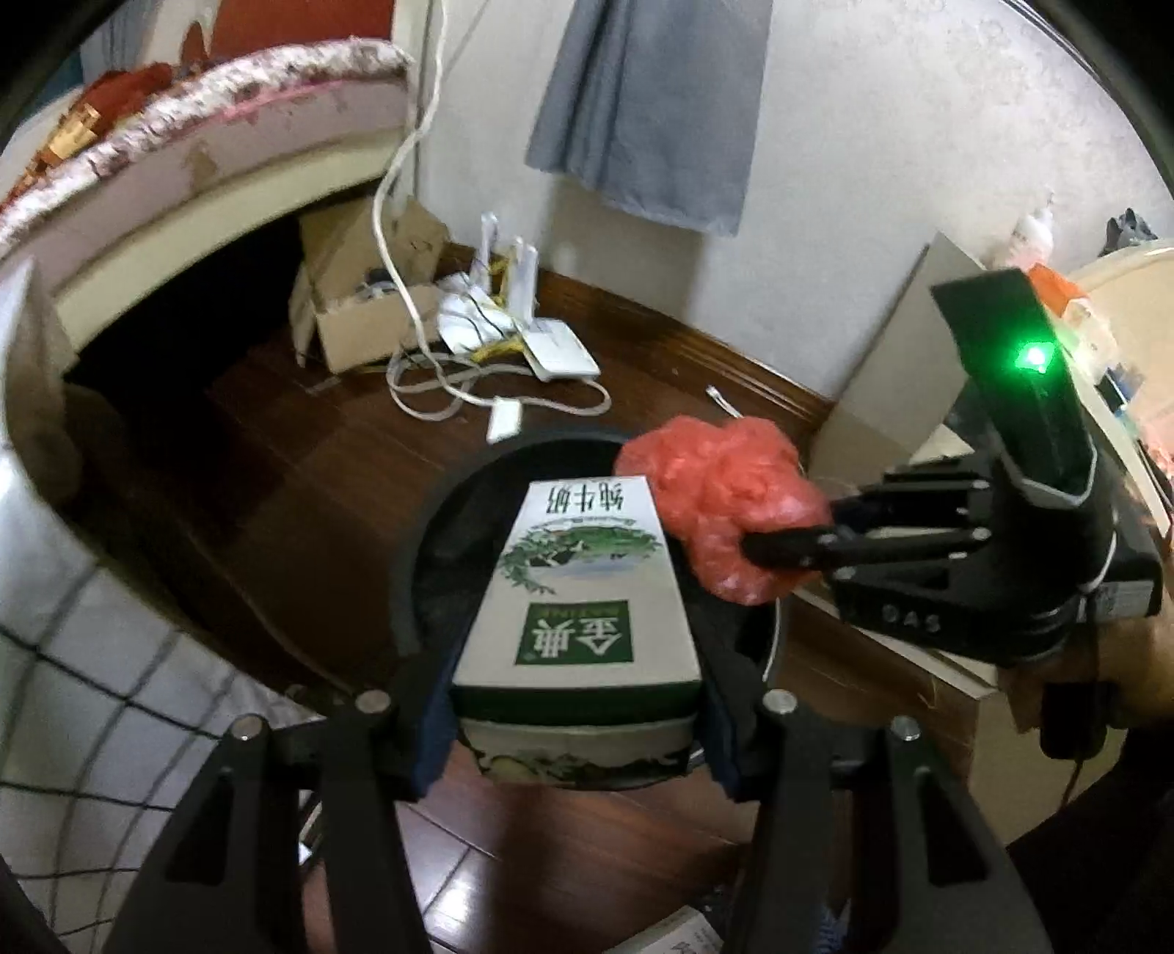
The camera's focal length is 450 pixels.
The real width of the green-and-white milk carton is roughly 0.051 m.
